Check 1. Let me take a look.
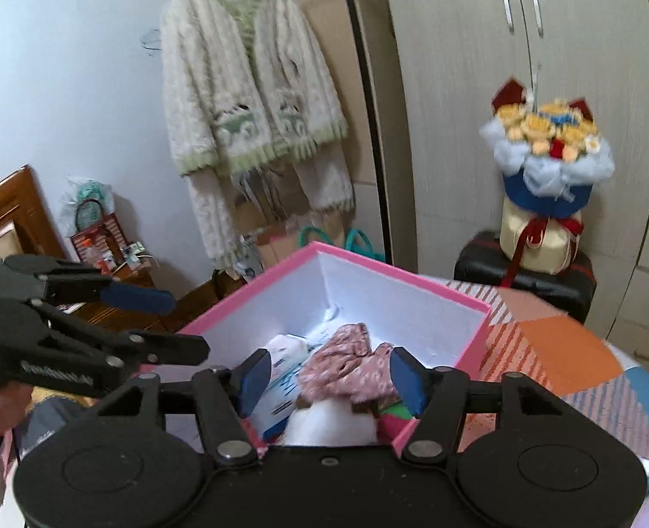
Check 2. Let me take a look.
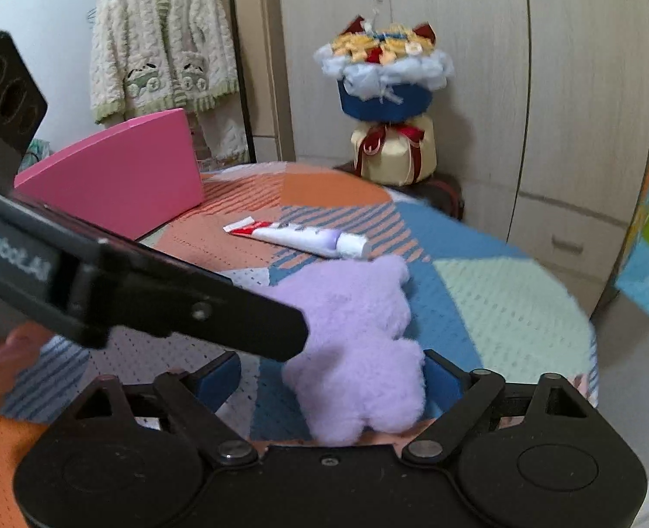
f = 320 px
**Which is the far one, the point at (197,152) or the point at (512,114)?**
point at (197,152)

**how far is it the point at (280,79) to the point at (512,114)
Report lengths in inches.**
32.9

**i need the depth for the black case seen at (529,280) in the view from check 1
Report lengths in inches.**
23.6

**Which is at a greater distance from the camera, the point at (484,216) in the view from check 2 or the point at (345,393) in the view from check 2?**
point at (484,216) in the view from check 2

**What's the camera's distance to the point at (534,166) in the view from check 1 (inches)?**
17.4

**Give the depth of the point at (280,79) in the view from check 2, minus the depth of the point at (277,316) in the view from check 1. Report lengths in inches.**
28.9

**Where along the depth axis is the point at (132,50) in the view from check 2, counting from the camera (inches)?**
29.3

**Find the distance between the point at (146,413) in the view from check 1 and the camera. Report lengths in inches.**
2.4

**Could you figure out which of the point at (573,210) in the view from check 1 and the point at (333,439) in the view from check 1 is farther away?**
point at (573,210) in the view from check 1

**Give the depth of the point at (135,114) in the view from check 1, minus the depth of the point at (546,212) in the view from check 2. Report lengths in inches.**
15.9

